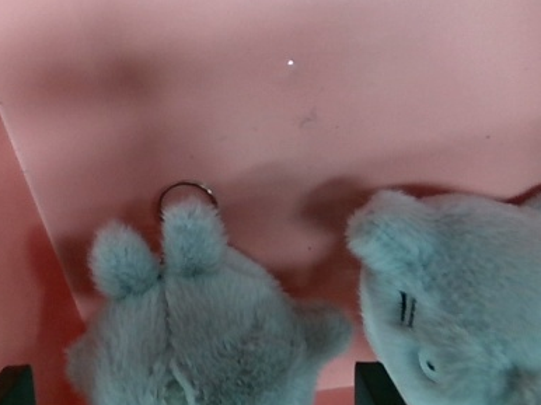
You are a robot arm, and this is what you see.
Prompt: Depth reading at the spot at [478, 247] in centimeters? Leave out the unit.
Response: 16.6

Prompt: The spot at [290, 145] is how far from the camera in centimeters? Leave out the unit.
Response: 20.4

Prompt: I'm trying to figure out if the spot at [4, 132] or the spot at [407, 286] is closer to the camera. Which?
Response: spot at [407, 286]

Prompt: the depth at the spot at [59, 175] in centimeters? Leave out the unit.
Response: 20.9

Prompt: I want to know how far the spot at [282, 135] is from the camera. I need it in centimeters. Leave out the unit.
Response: 20.3

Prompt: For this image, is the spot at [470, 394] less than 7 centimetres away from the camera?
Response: No.

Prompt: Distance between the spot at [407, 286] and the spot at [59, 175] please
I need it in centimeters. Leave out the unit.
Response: 13.6

